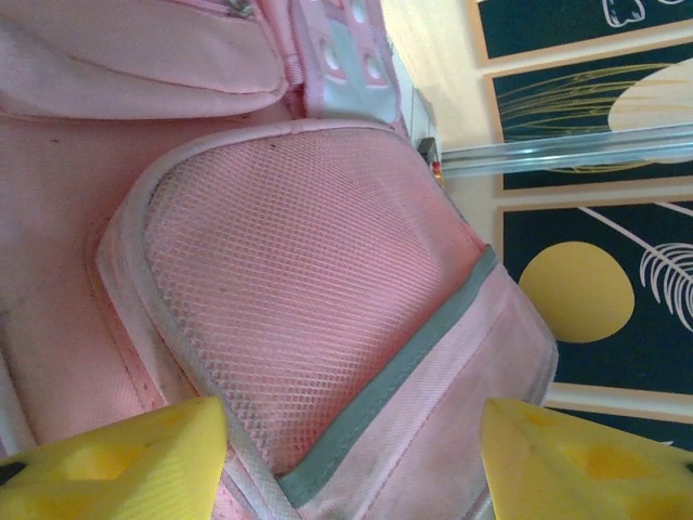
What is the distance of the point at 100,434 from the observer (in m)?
0.072

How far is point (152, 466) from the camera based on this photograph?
0.063 meters

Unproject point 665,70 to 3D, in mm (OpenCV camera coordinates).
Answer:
(432, -258, 571)

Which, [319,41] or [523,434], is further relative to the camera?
[319,41]

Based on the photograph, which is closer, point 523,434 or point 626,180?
point 523,434

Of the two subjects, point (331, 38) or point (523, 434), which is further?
point (331, 38)

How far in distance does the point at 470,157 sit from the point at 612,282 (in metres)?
0.337

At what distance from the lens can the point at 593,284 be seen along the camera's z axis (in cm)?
73.2

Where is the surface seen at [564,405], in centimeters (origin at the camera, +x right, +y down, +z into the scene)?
(36.9, 24.0, 71.3)

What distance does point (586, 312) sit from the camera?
2.390 feet

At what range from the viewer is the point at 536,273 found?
77.2 centimetres

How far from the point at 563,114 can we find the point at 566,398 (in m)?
0.469

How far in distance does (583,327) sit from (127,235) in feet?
2.580

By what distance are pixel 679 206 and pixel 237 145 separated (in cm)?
82.2

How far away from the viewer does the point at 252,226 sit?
123mm

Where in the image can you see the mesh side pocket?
(314, 282)

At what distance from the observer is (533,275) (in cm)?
77.4

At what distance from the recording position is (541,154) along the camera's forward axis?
787 mm
